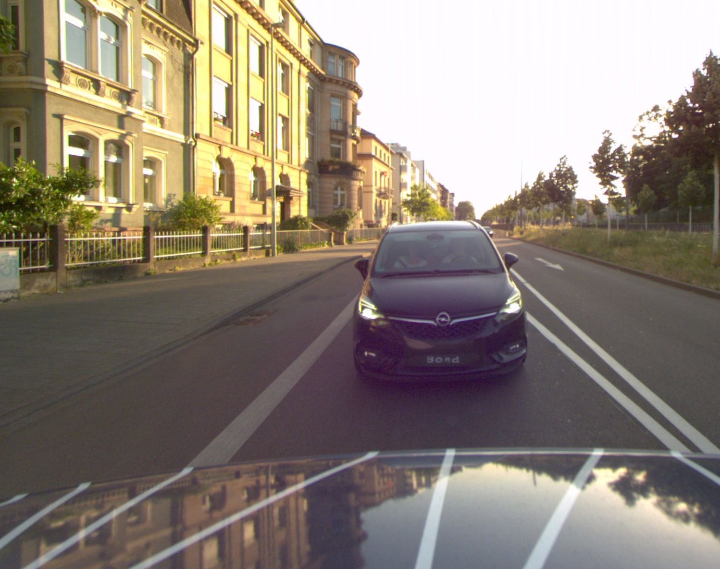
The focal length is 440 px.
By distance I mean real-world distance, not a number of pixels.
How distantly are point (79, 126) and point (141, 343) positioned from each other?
31.9 ft

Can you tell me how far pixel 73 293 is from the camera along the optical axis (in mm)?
11235

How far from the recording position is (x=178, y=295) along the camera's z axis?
11001 mm

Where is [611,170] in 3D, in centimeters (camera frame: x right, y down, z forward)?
(1234, -552, 1903)

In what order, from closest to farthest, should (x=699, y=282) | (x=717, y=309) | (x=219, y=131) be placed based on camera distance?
(x=717, y=309), (x=699, y=282), (x=219, y=131)

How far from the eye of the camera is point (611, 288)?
9659mm

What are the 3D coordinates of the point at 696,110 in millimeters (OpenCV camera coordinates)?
(9652, -4939, 10414)

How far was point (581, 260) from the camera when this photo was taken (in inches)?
634

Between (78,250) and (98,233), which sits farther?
(98,233)

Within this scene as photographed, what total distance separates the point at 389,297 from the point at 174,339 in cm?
426

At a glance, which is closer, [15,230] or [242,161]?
[15,230]

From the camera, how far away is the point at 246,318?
9.02 metres

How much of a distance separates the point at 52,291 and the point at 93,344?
14.4ft

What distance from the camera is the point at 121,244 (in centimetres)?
1378

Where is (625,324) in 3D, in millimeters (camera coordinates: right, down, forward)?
(4265, 668, 6421)

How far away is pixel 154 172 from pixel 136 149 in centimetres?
317

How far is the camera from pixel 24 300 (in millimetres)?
10333

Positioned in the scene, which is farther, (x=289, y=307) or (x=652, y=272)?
(x=652, y=272)

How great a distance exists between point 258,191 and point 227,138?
4631mm

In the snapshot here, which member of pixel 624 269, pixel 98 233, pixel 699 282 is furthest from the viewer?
pixel 98 233

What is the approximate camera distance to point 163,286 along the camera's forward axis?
12.3 meters

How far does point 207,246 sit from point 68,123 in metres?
4.91

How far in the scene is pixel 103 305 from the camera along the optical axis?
32.5ft
